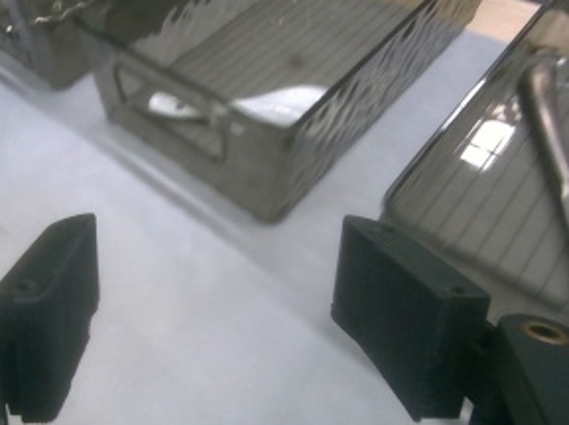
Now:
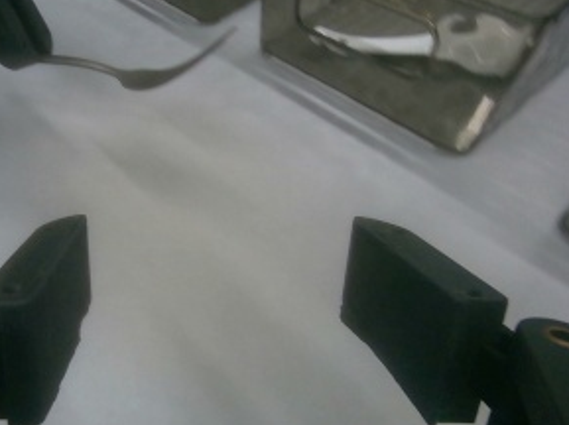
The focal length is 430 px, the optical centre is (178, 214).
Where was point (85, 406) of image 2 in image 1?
out of view
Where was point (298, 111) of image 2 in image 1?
[135, 184]
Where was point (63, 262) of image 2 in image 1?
on the gripper
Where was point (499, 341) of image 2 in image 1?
on the gripper
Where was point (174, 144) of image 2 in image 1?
[17, 231]
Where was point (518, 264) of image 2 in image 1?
[308, 335]
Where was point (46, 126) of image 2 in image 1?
out of view
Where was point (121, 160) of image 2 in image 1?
out of view
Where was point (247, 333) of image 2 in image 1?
out of view
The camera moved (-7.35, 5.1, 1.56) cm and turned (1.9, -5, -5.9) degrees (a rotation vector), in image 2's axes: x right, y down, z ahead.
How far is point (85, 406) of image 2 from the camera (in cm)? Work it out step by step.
In image 1: out of view, so can't triangulate
Depth by eye ~ 17.0 cm
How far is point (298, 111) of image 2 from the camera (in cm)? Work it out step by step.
In image 1: (135, 184)
Lens distortion: small
Corrected for the turn = (135, 184) rotated by (-1.9, 5, 5.9) degrees = (175, 196)
Parallax in x = 175 - 298 = -123 px
Pixels from centre = 175 - 178 = -3 px
Depth = (focal length * move right - pixels from centre * move ahead) / parallax = (430 * (-7.35) - (-3) * 1.56) / (-123) = (-3160.5 - (-4.68)) / (-123) = -3155.82 / (-123) = 25.7 cm
